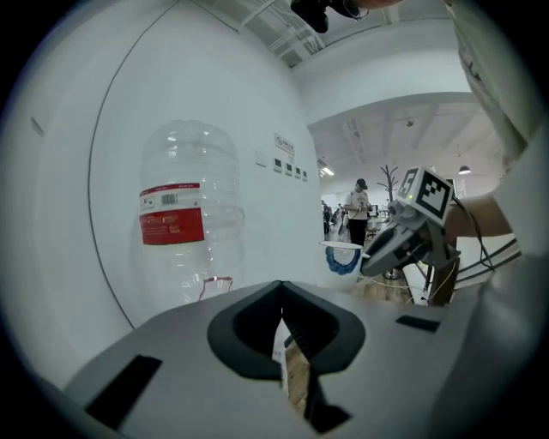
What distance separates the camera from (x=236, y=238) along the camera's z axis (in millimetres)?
299

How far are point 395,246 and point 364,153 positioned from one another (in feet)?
18.937

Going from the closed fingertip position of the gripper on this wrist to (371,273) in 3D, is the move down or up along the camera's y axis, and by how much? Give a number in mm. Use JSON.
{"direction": "down", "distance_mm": 34}

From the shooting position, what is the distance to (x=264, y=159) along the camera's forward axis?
0.761 meters

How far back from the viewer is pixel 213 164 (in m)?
0.224

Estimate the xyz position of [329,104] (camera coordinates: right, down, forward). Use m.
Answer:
(0.623, -1.331, 1.134)

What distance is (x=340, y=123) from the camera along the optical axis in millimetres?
1241

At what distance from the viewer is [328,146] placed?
12.949ft

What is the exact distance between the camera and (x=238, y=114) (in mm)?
610

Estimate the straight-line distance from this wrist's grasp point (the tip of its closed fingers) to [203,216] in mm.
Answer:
174

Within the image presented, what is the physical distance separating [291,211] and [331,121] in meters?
1.246

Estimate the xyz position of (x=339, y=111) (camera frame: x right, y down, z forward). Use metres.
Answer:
(0.695, -1.188, 1.086)

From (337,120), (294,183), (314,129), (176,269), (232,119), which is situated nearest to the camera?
(176,269)

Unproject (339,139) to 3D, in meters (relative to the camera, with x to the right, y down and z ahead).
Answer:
(2.019, -2.548, 3.492)

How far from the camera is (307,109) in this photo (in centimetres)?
131.6

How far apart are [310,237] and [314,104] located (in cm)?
160.3

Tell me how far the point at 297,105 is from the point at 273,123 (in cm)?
74.1

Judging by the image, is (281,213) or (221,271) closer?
(221,271)

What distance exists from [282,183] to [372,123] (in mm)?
3931

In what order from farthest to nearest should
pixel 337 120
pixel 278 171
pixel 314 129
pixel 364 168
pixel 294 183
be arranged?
pixel 364 168, pixel 314 129, pixel 337 120, pixel 294 183, pixel 278 171

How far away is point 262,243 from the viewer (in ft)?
2.345

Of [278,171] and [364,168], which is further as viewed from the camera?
[364,168]

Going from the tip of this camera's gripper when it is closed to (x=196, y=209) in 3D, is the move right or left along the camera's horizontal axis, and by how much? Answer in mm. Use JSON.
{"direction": "left", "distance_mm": 141}

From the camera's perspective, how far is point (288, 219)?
920 millimetres

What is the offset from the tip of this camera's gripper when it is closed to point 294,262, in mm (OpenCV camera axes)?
(136, 281, 843)

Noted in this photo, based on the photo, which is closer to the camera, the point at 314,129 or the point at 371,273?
the point at 371,273
